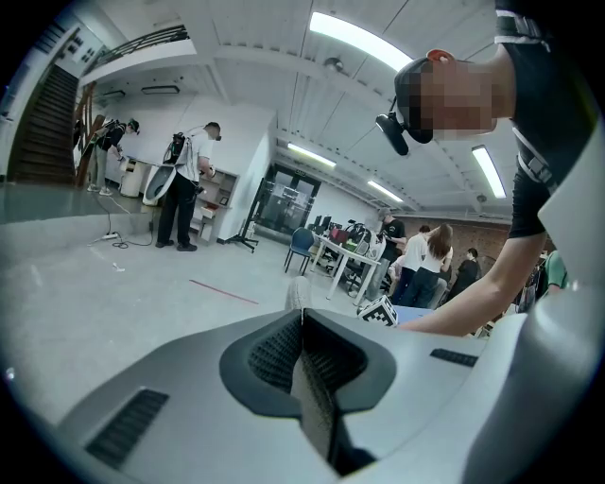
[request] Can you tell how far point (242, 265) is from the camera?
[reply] ~209.4 centimetres.
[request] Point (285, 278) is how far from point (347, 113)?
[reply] ~298.7 centimetres.
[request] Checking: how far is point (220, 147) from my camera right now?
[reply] ~226.9 centimetres.
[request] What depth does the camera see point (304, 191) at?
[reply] ~485.8 centimetres.
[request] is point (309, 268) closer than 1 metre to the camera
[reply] No.
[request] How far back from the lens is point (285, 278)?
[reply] ~224.0 centimetres.
